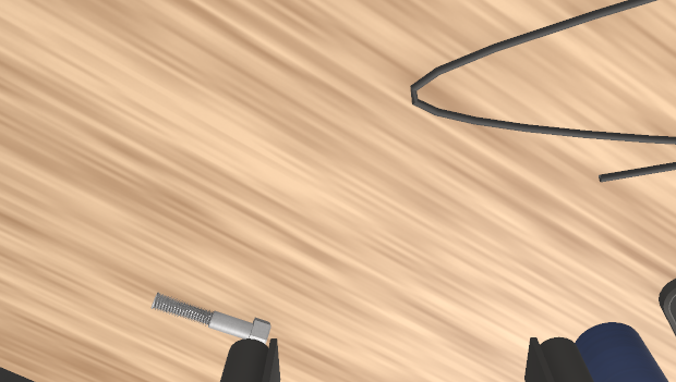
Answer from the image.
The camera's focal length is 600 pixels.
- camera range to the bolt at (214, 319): 27 centimetres
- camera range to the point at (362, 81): 23 centimetres
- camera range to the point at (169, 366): 29 centimetres
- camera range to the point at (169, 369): 29 centimetres
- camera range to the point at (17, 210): 26 centimetres
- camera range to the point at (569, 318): 27 centimetres
